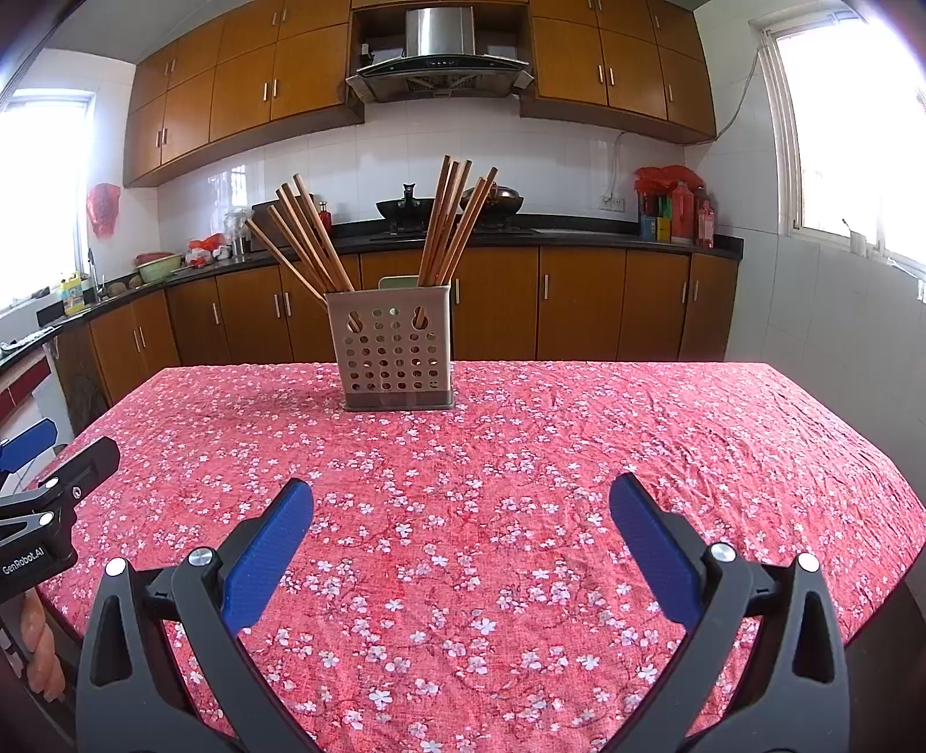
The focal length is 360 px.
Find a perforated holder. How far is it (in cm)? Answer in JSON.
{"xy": [390, 333], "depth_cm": 37.7}
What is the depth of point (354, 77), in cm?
118.0
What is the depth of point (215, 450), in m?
0.329
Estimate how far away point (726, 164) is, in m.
1.348
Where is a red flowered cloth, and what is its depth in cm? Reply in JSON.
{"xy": [461, 599], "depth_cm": 19.6}
